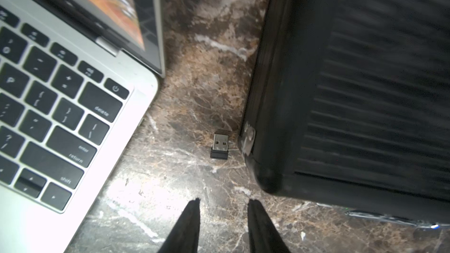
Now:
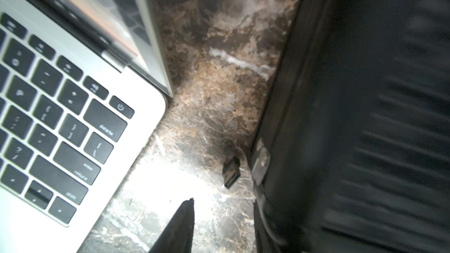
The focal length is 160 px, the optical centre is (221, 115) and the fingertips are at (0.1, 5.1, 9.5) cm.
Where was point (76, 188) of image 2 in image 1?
[72, 172]
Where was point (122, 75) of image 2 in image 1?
[116, 59]
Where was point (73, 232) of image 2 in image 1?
[68, 219]
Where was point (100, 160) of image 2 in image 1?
[96, 142]
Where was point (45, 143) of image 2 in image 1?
[37, 129]
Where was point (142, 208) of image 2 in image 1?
[138, 187]
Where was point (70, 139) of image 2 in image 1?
[64, 123]
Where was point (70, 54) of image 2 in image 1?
[65, 40]
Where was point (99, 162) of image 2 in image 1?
[94, 144]
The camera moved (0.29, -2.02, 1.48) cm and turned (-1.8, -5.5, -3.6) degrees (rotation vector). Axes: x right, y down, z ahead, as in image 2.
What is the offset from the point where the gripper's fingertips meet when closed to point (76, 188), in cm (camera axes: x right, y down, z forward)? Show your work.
Match in image 1: (72, 172)
Lens distortion: small
With the camera's turn undone = (72, 172) rotated by (1.8, 5.5, 3.6) degrees = (97, 154)
Shift in y = 154 - 188 = -34 px
Pixels from centre = 154 - 115 = 39 px
Depth = (focal length * move down - pixels from centre * move ahead) / shift = (160 * (-2.02) - 39 * 1.48) / (-34) = (-323.2 - 57.72) / (-34) = -380.92 / (-34) = 11.2 cm
Right of the camera ~ -10.2 cm
Down from the camera ~ 4.8 cm
From the fingertips = (right, down, depth) - fingertips = (-10.2, 4.8, 11.2) - (0.1, 5.1, 9.5) = (-10.3, -0.3, 1.7) cm
Between the fingers? no
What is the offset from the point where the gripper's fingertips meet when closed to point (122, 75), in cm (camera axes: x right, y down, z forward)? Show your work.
Match in image 1: (116, 59)
Lens distortion: small
With the camera's turn undone = (116, 59) rotated by (1.8, 5.5, 3.6) degrees = (139, 51)
Shift in y = 51 - 75 = -24 px
Pixels from centre = 51 - 115 = -64 px
Depth = (focal length * move down - pixels from centre * move ahead) / shift = (160 * (-2.02) - (-64) * 1.48) / (-24) = (-323.2 - (-94.72)) / (-24) = -228.48 / (-24) = 9.5 cm
Right of the camera ~ -5.9 cm
Down from the camera ~ -2.2 cm
From the fingertips = (right, down, depth) - fingertips = (-5.9, -2.2, 9.5) - (0.1, 5.1, 9.5) = (-6.0, -7.3, 0.0) cm
Between the fingers? no
